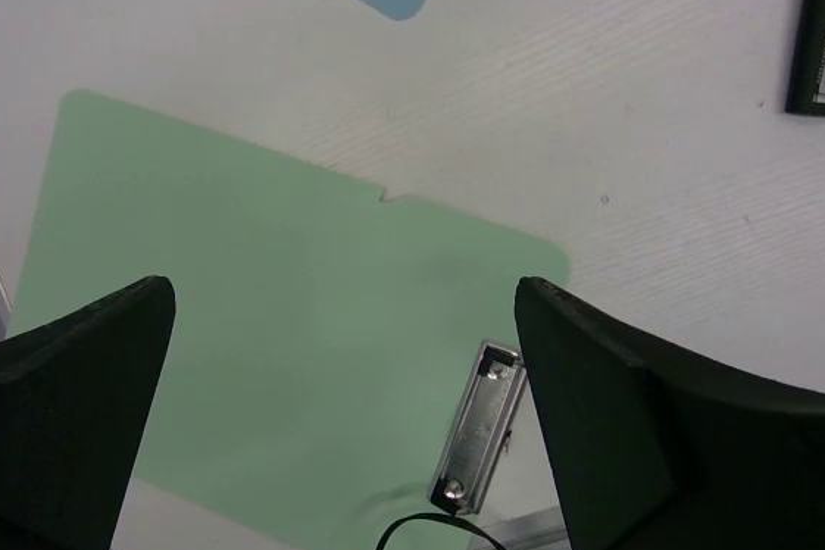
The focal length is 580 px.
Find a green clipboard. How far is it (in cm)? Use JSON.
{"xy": [274, 234], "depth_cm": 32.8}
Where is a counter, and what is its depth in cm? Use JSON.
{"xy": [627, 131], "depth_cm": 29.0}
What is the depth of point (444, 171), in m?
0.308
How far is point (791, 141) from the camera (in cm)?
27.7
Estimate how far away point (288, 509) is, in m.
0.339
